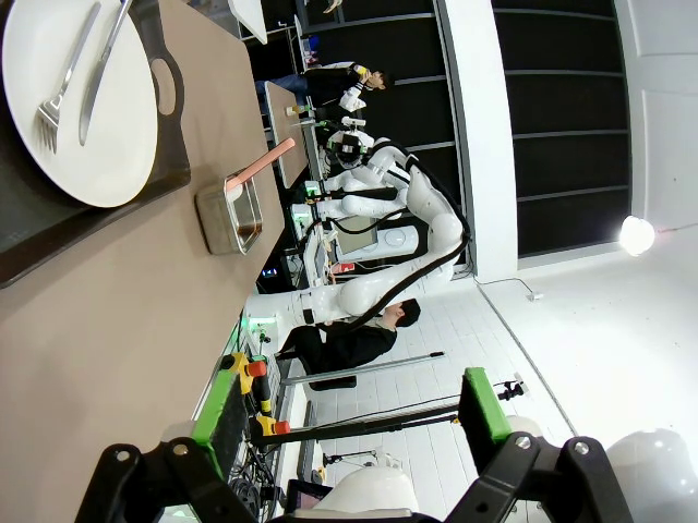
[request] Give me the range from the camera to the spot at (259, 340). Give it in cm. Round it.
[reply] I'd estimate 113 centimeters.
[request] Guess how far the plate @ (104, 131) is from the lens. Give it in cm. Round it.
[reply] Depth: 33 centimeters.
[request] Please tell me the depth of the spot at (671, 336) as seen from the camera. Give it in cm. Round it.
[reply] It's 294 centimeters away.
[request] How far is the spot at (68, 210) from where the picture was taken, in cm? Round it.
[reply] Close to 28 centimeters.
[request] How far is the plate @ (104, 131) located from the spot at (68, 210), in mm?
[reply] The distance is about 100 millimeters.
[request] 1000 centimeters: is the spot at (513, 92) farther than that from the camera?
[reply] No.
